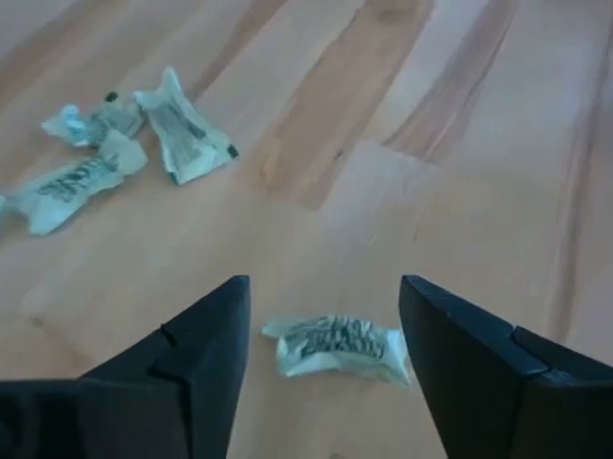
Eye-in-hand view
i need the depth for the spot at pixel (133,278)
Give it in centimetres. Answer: 16.0 cm.
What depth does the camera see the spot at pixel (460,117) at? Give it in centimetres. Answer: 20.7 cm.
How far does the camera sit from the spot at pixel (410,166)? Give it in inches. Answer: 7.5 in.
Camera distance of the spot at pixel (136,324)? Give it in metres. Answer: 0.150 m.
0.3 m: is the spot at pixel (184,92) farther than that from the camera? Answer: No.
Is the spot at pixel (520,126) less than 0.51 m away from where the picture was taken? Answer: Yes.
